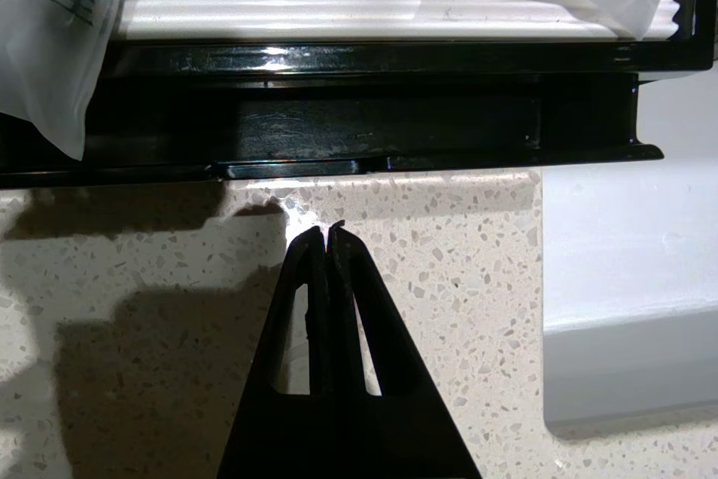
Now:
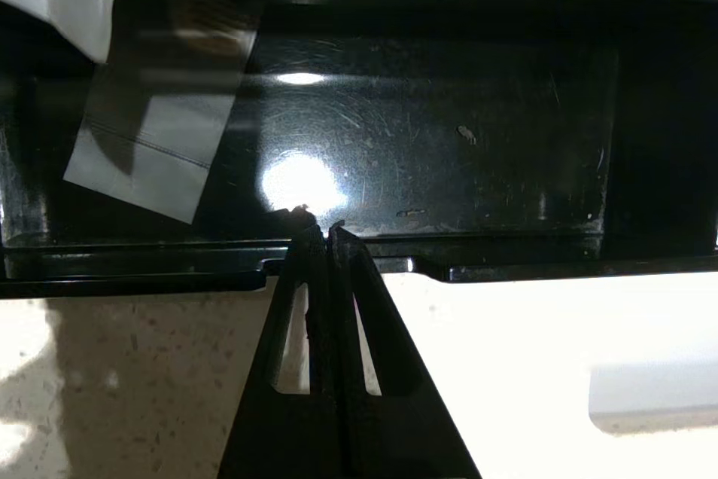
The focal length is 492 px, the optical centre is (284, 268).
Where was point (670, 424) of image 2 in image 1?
[621, 428]
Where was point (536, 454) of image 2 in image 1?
[499, 463]
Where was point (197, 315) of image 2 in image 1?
[177, 352]
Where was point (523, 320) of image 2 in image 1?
[478, 340]
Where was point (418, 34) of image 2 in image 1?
[361, 94]
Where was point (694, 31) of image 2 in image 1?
[593, 88]
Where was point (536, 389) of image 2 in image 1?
[495, 403]
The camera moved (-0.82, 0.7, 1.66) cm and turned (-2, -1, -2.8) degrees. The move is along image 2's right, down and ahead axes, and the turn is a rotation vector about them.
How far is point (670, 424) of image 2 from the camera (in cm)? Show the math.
Match in image 1: (621, 428)
Lens distortion: too large to triangulate
Estimated depth ≈ 19.9 cm
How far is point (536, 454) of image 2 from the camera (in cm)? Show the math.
Match in image 1: (499, 463)
Lens distortion: small
Without the rotation = (499, 463) rotated by (2, 1, 2.8) degrees = (497, 455)
Disparity in x = 497 - 536 = -39 px
Pixels from centre = 497 - 284 = 213 px
Depth = (focal length × move right - pixels from centre × move ahead) / disparity = (492 × (-0.82) - 213 × 1.66) / (-39) = (-403.44 - 353.58) / (-39) = -757.02 / (-39) = 19.4 cm
